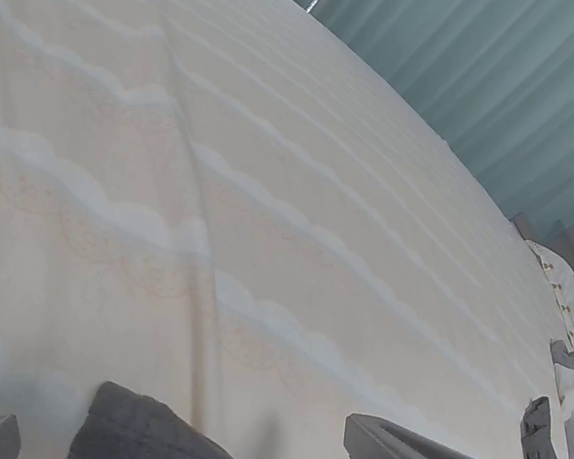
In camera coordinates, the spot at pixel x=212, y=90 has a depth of 9.6 inches.
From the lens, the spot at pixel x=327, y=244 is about 8.8 inches away.
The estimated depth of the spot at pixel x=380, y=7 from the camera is 46.9 inches.
